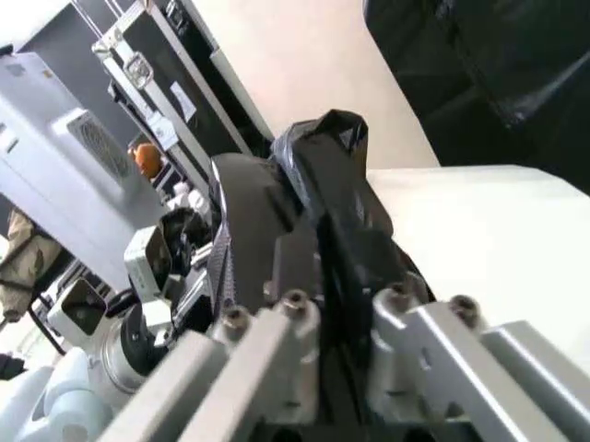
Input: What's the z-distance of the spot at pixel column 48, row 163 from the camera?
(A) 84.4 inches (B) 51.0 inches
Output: B
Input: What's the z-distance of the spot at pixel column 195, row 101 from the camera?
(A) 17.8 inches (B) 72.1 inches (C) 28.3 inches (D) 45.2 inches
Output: D
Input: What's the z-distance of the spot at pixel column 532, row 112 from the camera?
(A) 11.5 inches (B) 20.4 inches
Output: A
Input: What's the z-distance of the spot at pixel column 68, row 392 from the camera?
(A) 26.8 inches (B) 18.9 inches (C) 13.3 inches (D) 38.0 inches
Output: C
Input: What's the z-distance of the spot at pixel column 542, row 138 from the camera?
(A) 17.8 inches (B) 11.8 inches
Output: B
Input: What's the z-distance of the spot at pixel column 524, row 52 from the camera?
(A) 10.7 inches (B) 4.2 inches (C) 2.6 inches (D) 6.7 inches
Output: A
